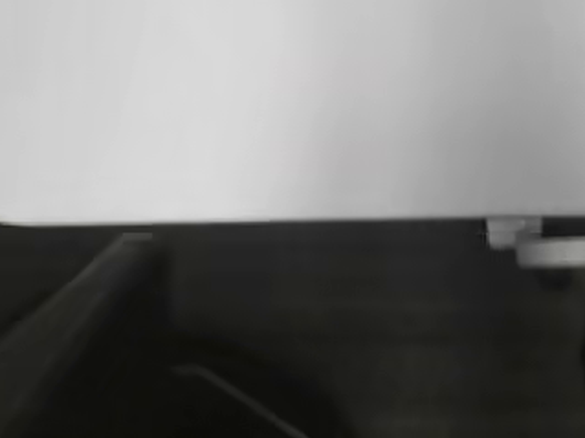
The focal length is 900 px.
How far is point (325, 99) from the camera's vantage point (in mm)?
320

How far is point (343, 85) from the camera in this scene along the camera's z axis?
0.319 meters

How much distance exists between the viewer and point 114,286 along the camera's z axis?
0.104 m

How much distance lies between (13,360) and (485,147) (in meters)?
0.243

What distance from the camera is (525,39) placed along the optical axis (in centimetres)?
31.3

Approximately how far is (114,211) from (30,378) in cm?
24.1

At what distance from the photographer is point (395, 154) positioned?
0.316 m

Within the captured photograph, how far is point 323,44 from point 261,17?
0.082 feet

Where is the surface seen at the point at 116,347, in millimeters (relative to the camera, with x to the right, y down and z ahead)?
(-19, 14, 103)

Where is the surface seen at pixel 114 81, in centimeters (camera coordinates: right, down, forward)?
(-6.3, -5.0, 32.8)

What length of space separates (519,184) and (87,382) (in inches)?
9.40

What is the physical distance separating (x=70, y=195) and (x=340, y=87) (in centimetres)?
10.1

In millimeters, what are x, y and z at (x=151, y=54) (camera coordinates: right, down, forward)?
(-51, -60, 327)

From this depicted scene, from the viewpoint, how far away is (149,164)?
1.065 feet

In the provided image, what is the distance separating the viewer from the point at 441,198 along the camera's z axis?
0.313 metres

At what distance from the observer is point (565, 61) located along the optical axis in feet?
1.021

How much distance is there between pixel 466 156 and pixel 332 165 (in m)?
0.048

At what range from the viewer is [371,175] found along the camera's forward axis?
1.038ft
